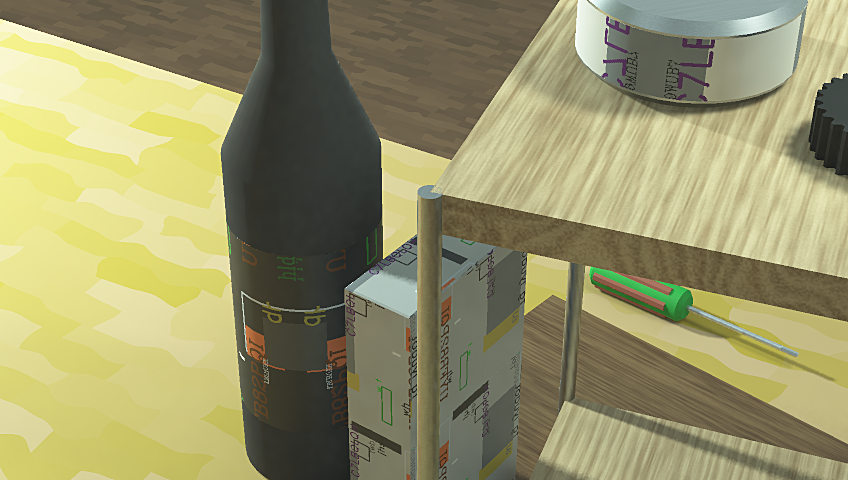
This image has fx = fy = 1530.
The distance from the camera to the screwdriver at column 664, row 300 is 909 mm.
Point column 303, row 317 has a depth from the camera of 733 mm.
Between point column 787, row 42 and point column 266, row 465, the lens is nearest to point column 787, row 42.
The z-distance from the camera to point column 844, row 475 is 786 mm.
